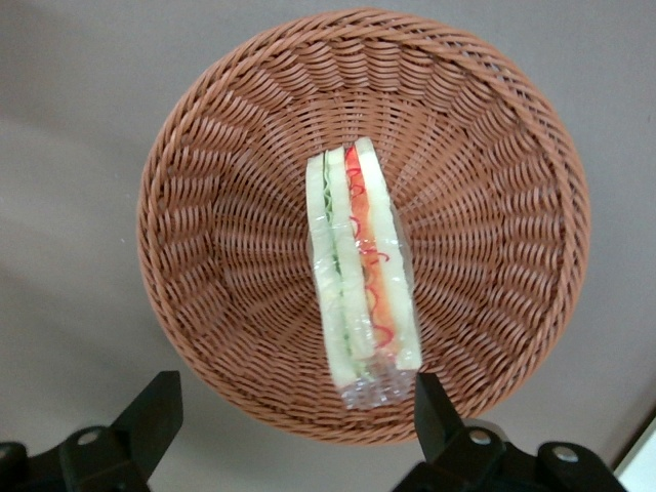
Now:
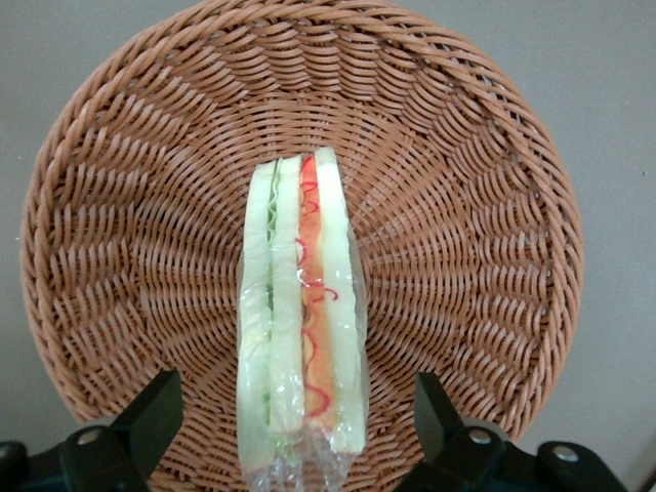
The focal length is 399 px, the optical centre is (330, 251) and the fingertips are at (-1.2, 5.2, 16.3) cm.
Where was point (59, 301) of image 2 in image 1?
[170, 285]
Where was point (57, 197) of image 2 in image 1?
[160, 205]
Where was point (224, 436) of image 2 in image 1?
[305, 378]
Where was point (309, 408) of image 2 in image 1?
[378, 341]
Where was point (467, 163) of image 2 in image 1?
[484, 134]
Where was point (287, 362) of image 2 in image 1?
[358, 310]
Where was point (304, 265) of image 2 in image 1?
[360, 237]
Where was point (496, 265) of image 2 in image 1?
[517, 217]
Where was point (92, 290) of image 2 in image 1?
[190, 274]
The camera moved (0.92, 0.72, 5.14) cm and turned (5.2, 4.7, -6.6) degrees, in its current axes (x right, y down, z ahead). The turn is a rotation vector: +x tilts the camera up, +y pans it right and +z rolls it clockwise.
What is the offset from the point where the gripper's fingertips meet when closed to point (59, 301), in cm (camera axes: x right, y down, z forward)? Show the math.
Match in image 1: (170, 285)
Lens distortion: small
Corrected for the turn = (170, 285) rotated by (-5.2, -4.7, 6.6) degrees = (124, 302)
Shift in x = 124 - 59 = 65 px
Pixels from centre = 124 - 330 = -206 px
Depth = (focal length * move right - pixels from centre * move ahead) / shift = (399 * 0.92 - (-206) * 5.14) / 65 = (367.08 - (-1058.84)) / 65 = 1425.92 / 65 = 21.9 cm
Right of the camera ~ -15.0 cm
Down from the camera ~ 2.8 cm
Offset = (right, down, depth) - fingertips = (-15.0, 2.8, 21.9) - (-1.2, 5.2, 16.3) = (-13.8, -2.4, 5.6) cm
Between the fingers? no
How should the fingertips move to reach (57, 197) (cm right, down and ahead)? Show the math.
Match in image 1: (160, 205)
Lens distortion: small
Corrected for the turn = (160, 205) rotated by (-5.2, -4.7, 6.6) degrees = (126, 219)
Shift in x = 126 - 57 = 69 px
Pixels from centre = 126 - 330 = -204 px
Depth = (focal length * move right - pixels from centre * move ahead) / shift = (399 * 0.92 - (-204) * 5.14) / 69 = (367.08 - (-1048.56)) / 69 = 1415.64 / 69 = 20.5 cm
Right of the camera = (x - centre x) * depth / focal length = (57 - 330) * 20.5 / 399 = -14.0 cm
Down from the camera = (y - centre y) * depth / focal length = (197 - 251) * 20.5 / 399 = -2.8 cm
Offset = (right, down, depth) - fingertips = (-14.0, -2.8, 20.5) - (-1.2, 5.2, 16.3) = (-12.8, -8.0, 4.2) cm
Between the fingers? no
